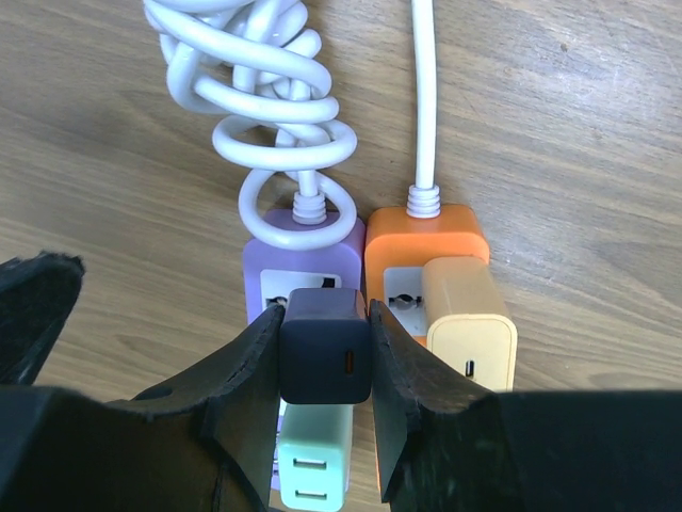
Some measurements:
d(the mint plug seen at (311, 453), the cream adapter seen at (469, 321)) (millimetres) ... 76
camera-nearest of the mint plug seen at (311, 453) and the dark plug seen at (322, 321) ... dark plug
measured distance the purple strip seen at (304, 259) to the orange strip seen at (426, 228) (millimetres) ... 50
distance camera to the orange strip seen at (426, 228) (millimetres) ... 165
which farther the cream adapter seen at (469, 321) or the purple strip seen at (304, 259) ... purple strip
